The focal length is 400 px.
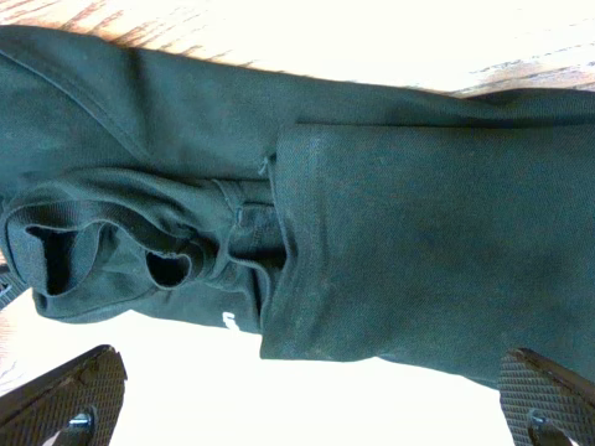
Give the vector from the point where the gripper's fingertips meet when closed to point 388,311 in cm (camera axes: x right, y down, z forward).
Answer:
(4.6, 1.3, 12.0)

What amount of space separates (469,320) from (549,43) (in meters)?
0.137

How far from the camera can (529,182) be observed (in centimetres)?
18.3

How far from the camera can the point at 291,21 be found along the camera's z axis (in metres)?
0.206

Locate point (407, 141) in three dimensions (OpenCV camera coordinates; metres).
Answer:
(0.053, -0.039, 0.190)

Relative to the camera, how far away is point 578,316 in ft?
0.652

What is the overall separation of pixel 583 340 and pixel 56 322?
41.5 centimetres

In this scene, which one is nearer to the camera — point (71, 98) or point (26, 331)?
point (71, 98)

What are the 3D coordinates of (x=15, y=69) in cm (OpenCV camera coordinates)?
(-15.9, -8.6, 23.0)

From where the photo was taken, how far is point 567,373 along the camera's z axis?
0.244 ft

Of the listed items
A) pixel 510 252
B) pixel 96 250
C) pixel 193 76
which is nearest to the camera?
pixel 510 252

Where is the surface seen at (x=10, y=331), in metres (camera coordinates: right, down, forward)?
(-0.291, 0.110, 0.415)

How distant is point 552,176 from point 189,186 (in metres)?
0.184

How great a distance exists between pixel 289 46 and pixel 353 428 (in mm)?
267

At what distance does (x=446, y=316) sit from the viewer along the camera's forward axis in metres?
0.210

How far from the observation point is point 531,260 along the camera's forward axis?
0.195m

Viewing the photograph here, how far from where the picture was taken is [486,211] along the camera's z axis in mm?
192

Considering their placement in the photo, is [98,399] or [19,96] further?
[19,96]

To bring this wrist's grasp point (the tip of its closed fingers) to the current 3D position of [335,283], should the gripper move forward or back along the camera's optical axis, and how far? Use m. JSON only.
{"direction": "forward", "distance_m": 0.122}

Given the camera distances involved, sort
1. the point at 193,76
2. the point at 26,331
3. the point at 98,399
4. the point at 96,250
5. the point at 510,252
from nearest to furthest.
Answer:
1. the point at 98,399
2. the point at 510,252
3. the point at 193,76
4. the point at 96,250
5. the point at 26,331

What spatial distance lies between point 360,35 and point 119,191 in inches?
5.95

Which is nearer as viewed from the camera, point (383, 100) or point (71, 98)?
point (383, 100)

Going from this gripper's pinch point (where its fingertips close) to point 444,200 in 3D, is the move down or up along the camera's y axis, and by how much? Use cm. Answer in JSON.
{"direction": "up", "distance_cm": 4.6}

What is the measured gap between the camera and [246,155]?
0.222m

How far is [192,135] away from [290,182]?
2.57 inches

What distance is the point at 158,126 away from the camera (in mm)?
230

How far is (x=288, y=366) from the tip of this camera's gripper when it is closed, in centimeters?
21.7
